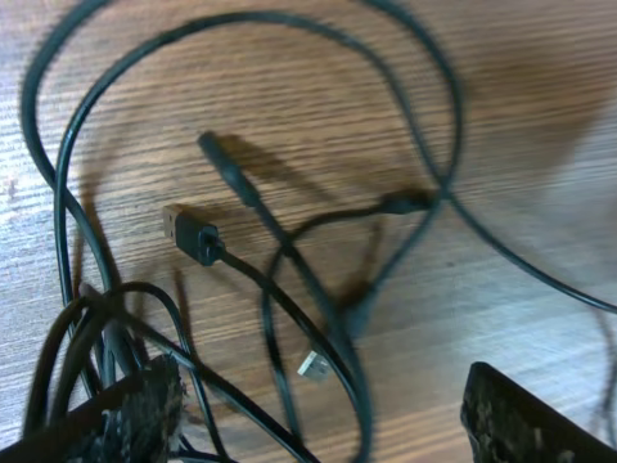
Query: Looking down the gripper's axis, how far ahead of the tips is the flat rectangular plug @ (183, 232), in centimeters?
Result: about 7.2 cm
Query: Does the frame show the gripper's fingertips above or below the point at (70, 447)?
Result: above
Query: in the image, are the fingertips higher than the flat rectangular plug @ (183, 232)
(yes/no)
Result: no
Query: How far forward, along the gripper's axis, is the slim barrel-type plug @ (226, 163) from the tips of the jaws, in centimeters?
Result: about 8.4 cm
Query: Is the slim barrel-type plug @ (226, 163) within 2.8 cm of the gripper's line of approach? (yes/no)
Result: no
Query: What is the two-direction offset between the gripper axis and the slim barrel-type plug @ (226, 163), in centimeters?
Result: 3.8 cm to the left, 2.6 cm up
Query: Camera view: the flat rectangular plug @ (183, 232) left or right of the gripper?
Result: left
